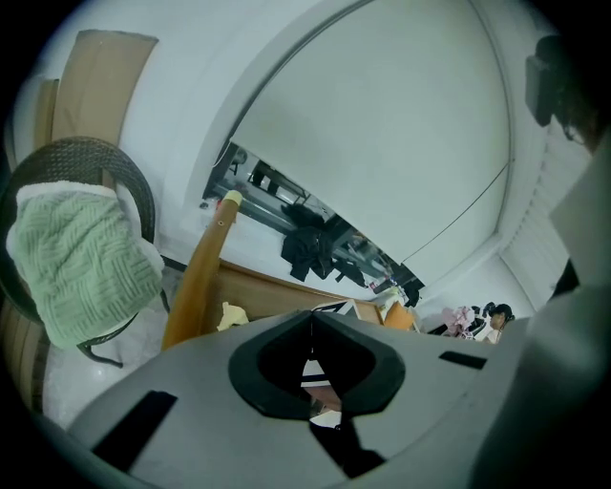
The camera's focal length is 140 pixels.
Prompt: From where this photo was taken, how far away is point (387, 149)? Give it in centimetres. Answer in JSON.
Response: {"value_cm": 59.9}

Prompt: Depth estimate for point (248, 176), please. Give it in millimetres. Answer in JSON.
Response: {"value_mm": 1380}

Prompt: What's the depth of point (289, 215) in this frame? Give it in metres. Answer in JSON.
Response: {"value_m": 1.133}

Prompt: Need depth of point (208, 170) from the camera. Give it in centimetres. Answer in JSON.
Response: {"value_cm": 52.1}

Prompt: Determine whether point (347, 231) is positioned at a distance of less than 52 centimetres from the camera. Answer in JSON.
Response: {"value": false}

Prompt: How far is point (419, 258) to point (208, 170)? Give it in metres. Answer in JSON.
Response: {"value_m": 1.983}

